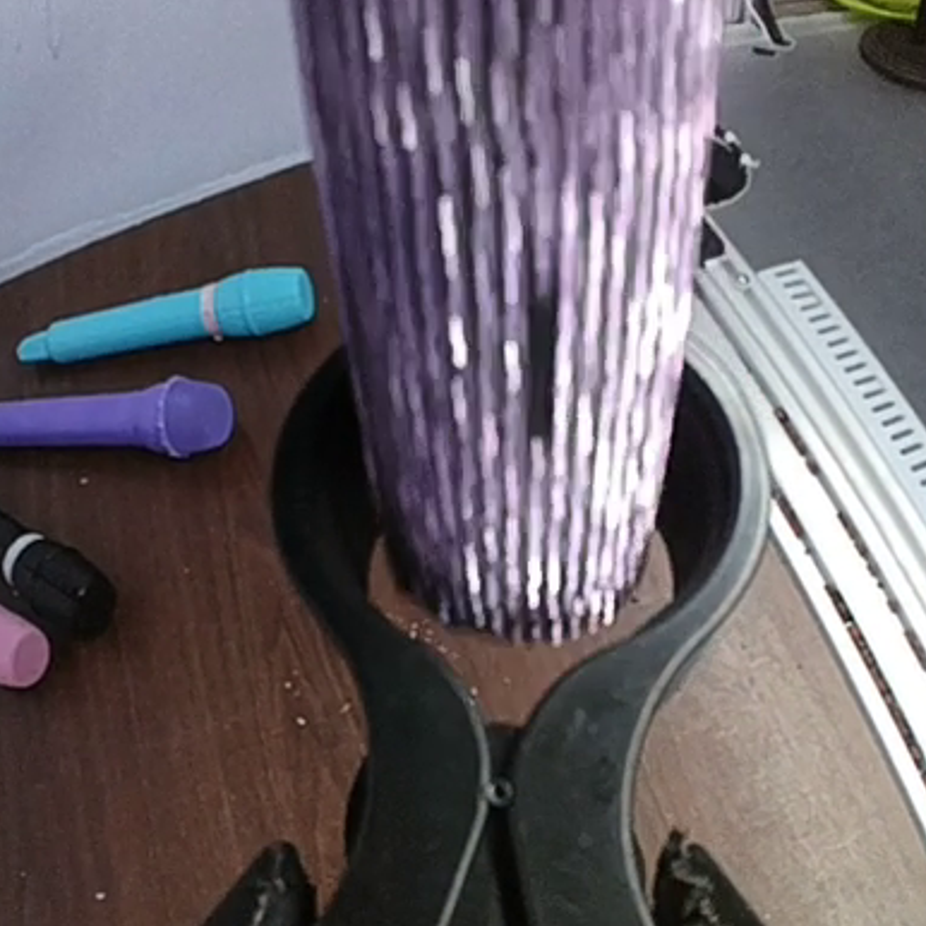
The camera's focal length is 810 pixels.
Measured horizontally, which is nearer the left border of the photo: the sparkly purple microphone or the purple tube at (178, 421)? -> The purple tube.
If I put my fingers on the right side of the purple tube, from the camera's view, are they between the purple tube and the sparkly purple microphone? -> Yes.
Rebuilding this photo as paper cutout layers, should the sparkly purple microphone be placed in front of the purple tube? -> Yes.
